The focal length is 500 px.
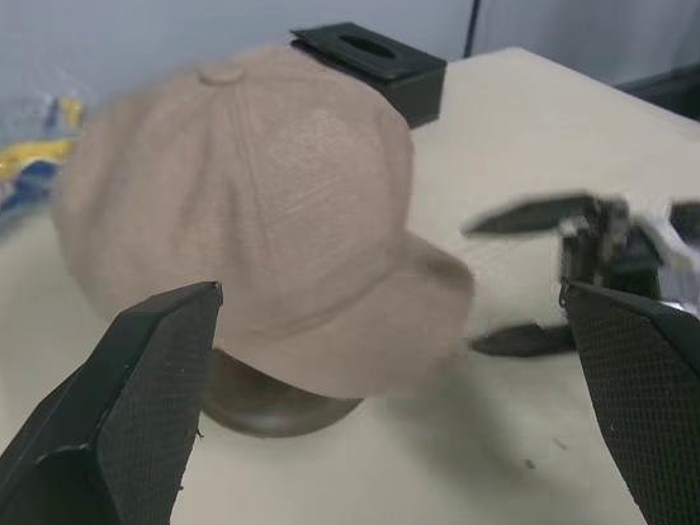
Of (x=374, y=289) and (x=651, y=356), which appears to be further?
(x=374, y=289)

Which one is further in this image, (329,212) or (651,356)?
(329,212)

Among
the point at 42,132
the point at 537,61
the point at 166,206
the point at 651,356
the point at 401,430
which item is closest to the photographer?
the point at 651,356

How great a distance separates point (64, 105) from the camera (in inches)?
23.41

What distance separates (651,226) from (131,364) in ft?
0.906

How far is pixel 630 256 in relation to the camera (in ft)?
0.860

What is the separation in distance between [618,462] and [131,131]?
248mm

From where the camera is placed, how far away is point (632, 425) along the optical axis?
3.18 inches

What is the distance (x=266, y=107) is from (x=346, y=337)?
4.99 inches

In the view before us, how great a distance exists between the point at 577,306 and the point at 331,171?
0.154 meters

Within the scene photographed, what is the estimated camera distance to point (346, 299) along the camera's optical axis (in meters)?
0.261

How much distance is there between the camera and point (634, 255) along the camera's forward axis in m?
0.262

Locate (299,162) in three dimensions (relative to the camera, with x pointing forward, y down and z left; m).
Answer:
(0.232, -0.046, 0.023)

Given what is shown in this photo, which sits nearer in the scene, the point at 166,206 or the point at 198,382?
the point at 198,382

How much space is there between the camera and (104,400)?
60 millimetres

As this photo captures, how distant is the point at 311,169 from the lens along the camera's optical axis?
0.233 metres

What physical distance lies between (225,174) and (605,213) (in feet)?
0.665

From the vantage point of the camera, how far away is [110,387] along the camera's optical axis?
6.2 centimetres

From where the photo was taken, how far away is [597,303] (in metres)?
0.093

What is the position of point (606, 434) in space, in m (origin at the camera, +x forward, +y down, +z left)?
(0.088, 0.030, -0.045)

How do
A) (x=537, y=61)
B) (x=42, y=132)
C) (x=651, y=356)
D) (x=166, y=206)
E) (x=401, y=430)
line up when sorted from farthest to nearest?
(x=537, y=61) > (x=42, y=132) > (x=401, y=430) > (x=166, y=206) > (x=651, y=356)

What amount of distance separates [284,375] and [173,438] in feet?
0.630

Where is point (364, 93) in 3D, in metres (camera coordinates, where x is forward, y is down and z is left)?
(0.276, -0.094, -0.008)
